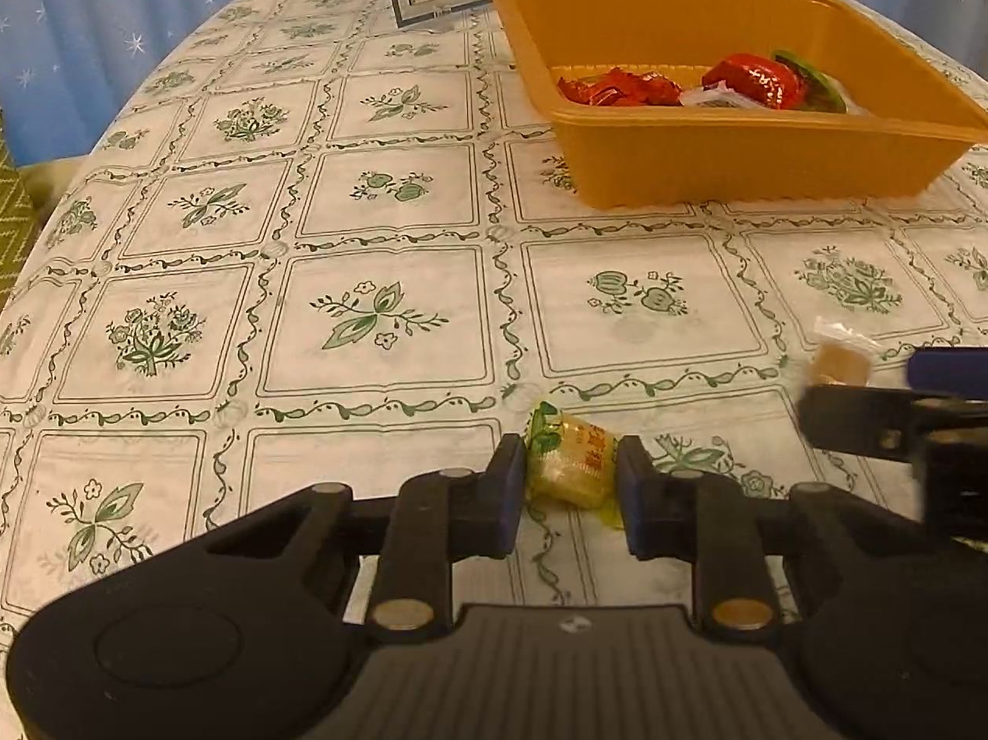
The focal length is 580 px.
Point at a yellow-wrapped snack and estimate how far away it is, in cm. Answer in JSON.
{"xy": [569, 452], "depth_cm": 14.8}
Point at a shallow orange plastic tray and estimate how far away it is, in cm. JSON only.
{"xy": [569, 23], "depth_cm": 35.7}
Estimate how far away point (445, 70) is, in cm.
36.1
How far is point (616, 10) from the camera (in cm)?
35.7
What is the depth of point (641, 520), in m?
0.097
